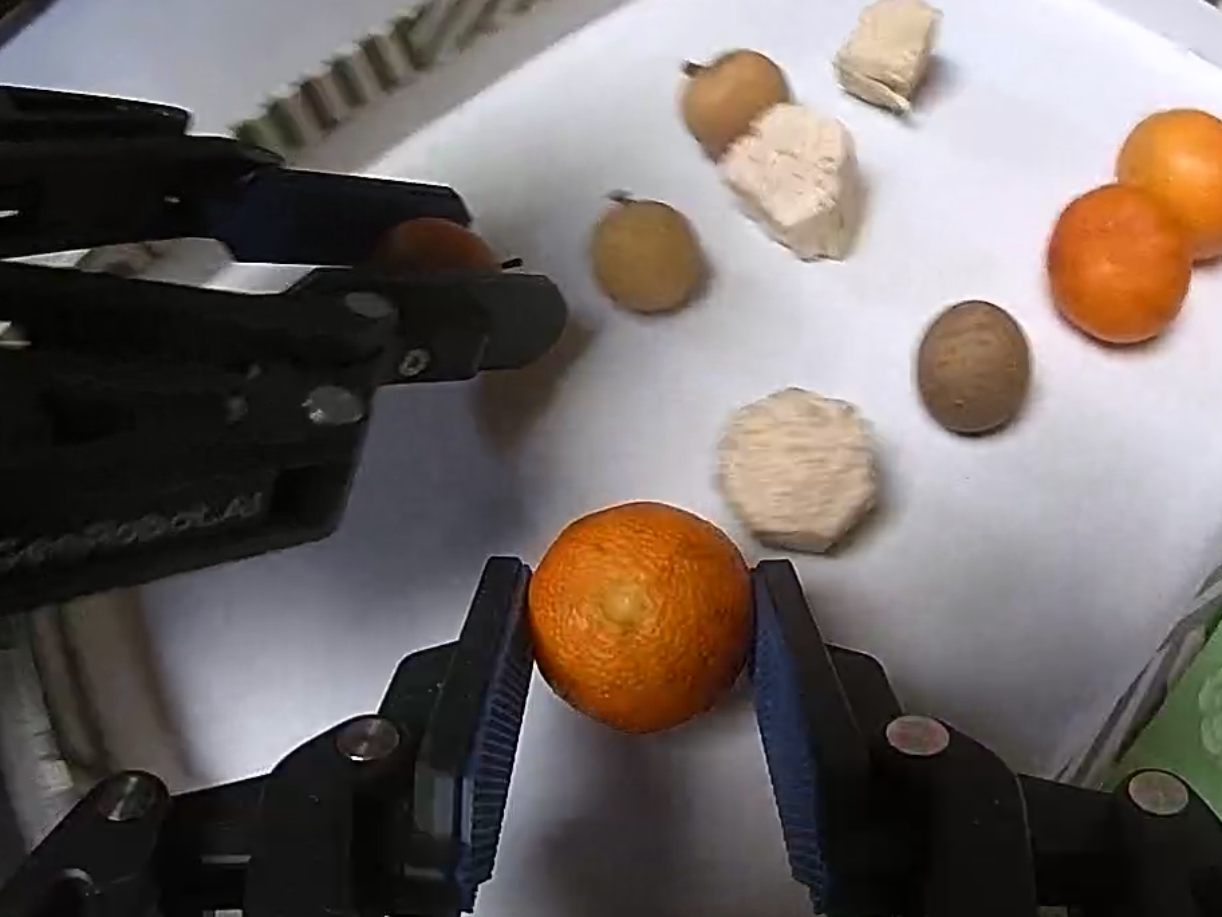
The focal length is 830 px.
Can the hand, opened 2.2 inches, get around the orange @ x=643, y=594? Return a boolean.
true
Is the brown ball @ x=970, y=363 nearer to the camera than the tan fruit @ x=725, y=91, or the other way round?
That's the brown ball.
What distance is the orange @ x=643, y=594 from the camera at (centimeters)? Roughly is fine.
Close to 10 centimeters.
